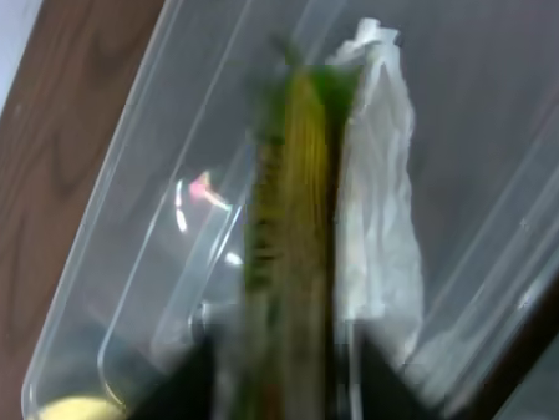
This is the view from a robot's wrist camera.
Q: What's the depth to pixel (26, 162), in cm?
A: 32.3cm.
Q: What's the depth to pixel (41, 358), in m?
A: 0.167m.
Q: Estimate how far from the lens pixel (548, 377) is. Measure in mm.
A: 178mm.
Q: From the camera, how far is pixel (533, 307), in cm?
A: 18.0cm.
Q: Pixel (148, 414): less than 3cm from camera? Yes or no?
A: No.
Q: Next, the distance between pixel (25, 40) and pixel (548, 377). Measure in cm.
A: 39.9cm.
